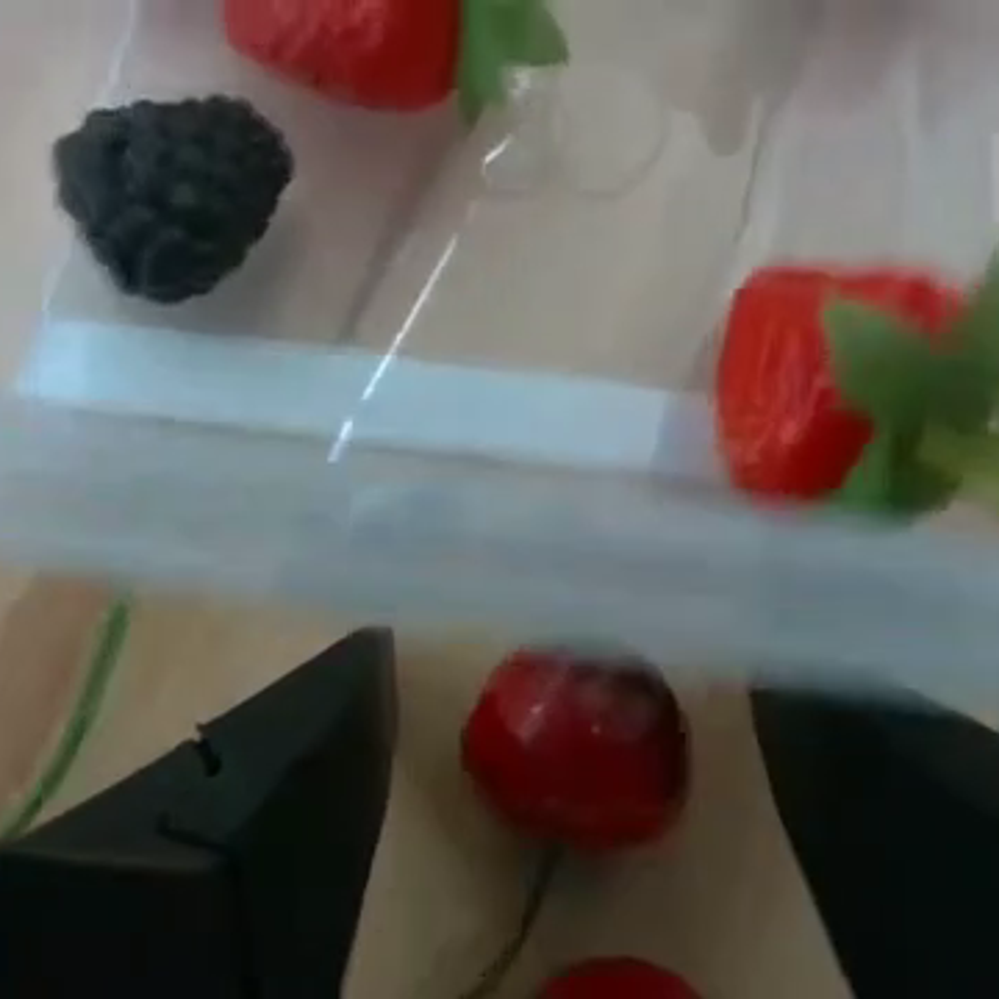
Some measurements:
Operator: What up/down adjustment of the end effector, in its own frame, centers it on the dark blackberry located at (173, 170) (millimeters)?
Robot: up: 57 mm
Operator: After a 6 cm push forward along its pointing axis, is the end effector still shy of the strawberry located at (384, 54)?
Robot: no
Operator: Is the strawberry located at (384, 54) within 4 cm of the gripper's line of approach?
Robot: no
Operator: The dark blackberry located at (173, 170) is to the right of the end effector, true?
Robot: no
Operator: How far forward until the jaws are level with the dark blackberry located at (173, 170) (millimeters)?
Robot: 28 mm
